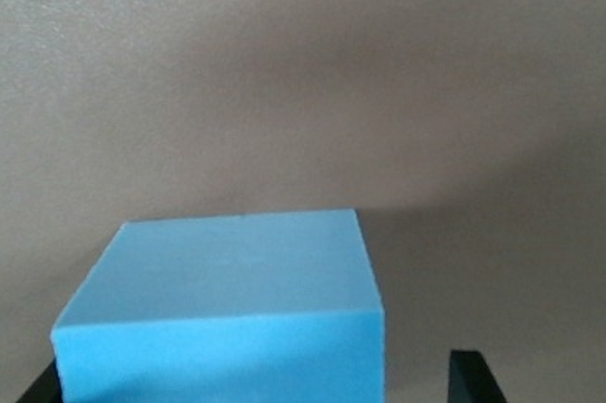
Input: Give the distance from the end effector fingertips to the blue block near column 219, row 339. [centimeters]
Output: 5.0
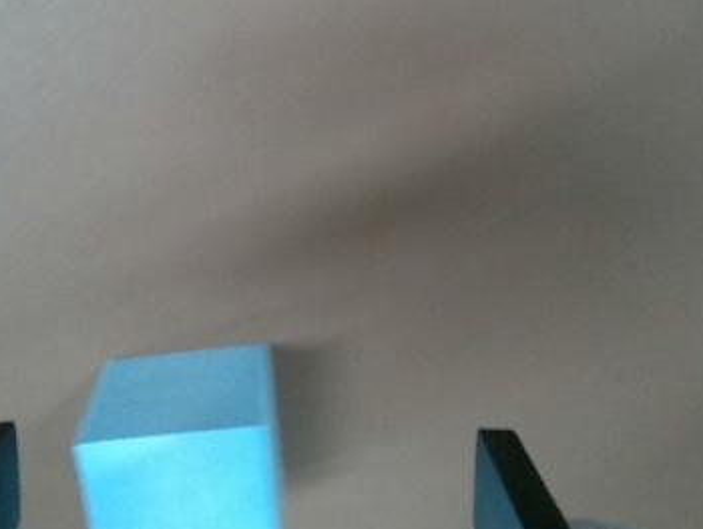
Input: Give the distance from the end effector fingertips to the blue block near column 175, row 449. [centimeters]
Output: 8.6
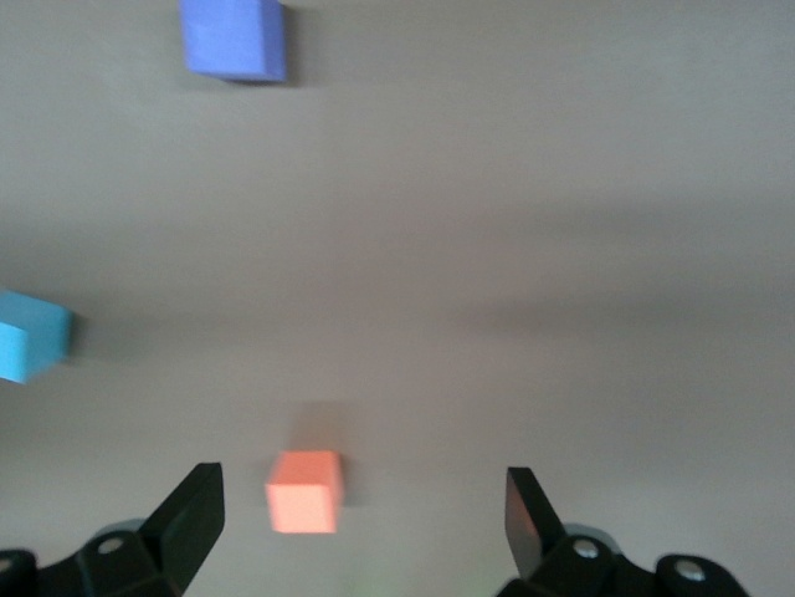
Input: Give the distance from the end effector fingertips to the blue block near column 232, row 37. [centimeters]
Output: 34.3
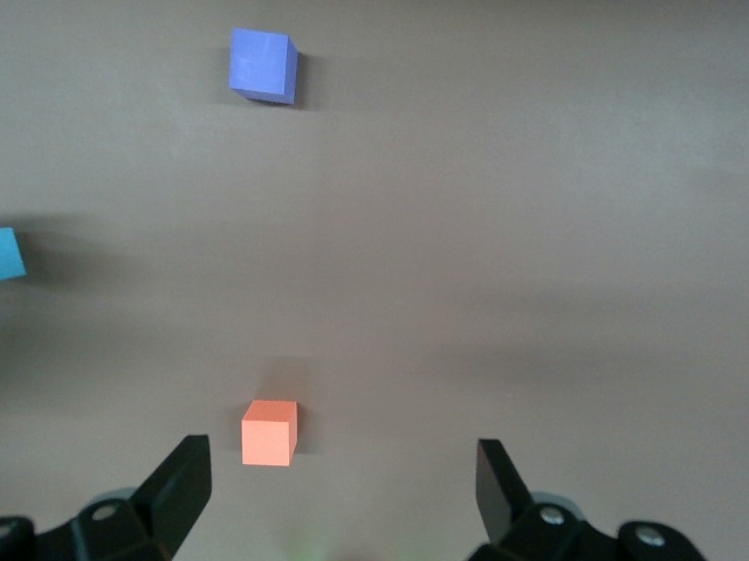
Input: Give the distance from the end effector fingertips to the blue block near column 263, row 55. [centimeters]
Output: 44.8
